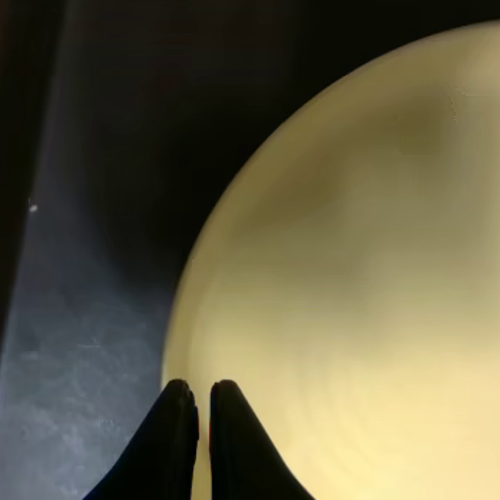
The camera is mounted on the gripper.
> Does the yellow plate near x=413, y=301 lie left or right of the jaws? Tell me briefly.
It's right for the yellow plate near x=413, y=301.
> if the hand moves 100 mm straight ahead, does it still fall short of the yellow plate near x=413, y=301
No
